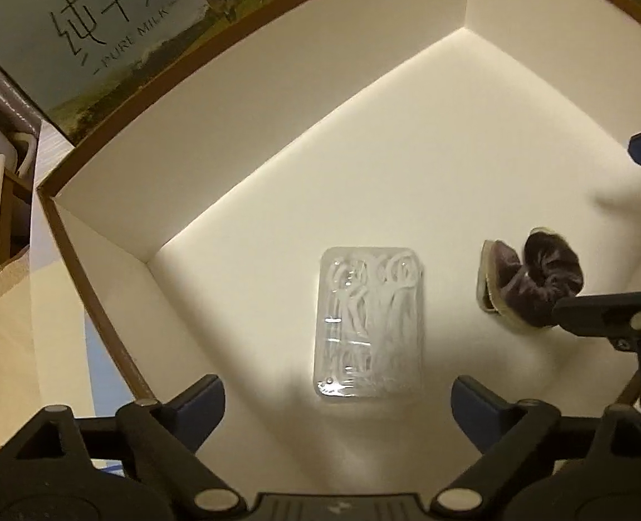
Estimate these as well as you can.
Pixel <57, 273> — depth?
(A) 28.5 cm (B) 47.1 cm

A

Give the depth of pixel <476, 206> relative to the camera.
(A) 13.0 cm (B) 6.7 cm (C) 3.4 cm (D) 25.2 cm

D

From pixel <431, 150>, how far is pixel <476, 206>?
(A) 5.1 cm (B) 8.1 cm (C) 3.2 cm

A

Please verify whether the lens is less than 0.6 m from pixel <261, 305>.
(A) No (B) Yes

B

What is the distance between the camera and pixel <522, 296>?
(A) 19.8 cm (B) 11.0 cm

A

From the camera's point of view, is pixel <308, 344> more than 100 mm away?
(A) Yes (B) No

A

